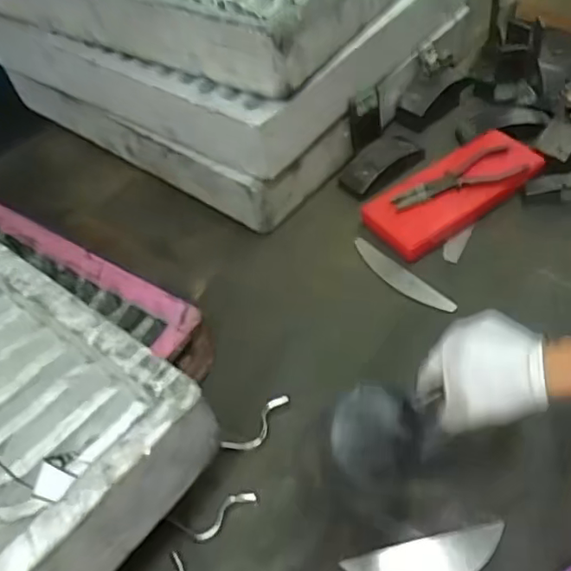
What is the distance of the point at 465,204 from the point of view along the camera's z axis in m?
0.712

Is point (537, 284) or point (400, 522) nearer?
point (400, 522)

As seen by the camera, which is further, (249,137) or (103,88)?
(103,88)

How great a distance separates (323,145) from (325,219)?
3.88 inches

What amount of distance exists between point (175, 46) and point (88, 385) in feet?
1.310

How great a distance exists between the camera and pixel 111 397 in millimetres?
472

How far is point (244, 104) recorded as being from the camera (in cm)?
66.2

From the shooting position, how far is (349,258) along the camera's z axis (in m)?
0.725

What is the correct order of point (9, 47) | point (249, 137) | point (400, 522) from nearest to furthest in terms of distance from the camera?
1. point (400, 522)
2. point (249, 137)
3. point (9, 47)

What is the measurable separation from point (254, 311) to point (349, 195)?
0.226 metres

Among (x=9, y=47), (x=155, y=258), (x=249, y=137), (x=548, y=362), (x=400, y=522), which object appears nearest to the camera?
(x=548, y=362)

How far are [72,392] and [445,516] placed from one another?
1.085ft

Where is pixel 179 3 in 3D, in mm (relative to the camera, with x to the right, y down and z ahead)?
(-112, -305, 624)

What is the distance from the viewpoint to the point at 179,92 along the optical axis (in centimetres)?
68.0

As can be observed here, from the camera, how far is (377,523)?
0.509 meters

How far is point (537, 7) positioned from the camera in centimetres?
97.5

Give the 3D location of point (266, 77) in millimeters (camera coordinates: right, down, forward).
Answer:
(-19, -226, 618)

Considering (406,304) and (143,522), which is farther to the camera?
(406,304)

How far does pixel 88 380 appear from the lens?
0.482 m

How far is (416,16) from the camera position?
796mm

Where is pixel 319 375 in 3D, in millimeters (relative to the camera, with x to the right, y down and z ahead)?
(39, 95, 623)

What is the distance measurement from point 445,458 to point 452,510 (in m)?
0.046

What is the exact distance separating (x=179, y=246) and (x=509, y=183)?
444 millimetres
